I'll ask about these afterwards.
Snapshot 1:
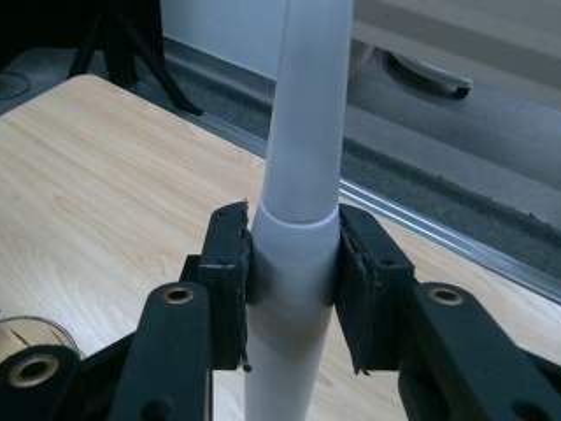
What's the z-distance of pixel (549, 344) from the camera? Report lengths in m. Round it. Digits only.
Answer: 0.3
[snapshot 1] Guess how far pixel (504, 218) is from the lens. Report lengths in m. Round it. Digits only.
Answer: 1.3
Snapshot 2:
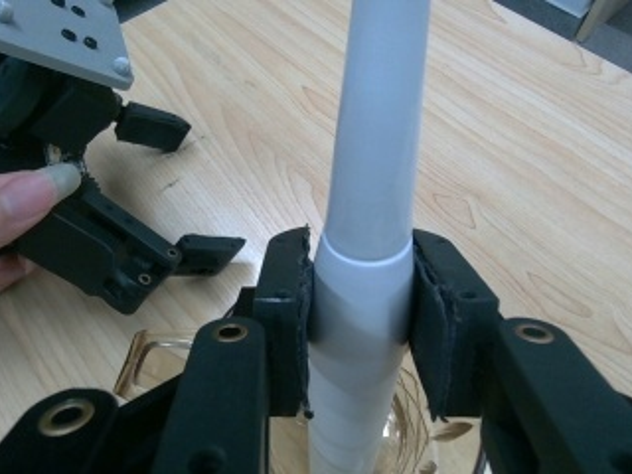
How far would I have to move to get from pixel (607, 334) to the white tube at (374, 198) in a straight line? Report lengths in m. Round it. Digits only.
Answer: 0.2
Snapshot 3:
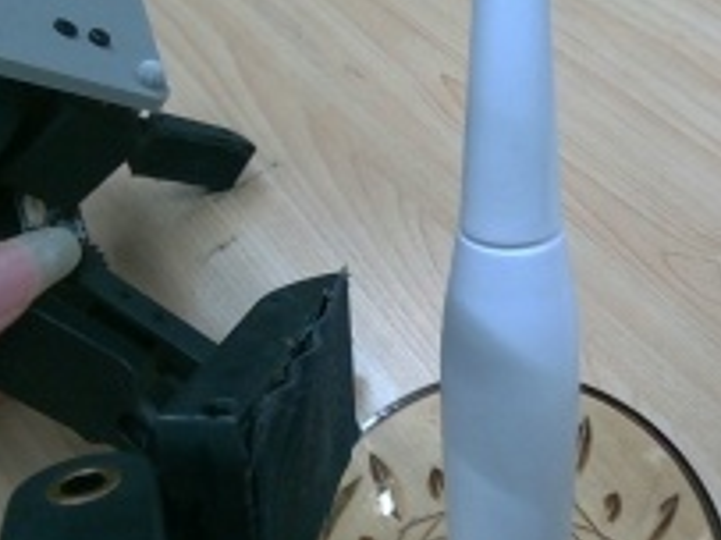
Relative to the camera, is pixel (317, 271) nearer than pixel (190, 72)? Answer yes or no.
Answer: yes
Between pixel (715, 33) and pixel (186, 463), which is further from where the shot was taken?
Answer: pixel (715, 33)
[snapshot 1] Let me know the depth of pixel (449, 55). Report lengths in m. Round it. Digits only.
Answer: 1.2
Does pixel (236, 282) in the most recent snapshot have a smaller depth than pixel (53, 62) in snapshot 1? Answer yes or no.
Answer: yes
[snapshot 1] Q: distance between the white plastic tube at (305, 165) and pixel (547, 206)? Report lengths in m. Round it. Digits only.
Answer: 1.5
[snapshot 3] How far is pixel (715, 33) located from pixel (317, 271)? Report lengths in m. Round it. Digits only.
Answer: 0.2
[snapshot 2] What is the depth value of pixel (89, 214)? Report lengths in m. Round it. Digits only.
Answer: 0.2
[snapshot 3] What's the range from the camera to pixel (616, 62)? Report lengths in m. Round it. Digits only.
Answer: 0.3
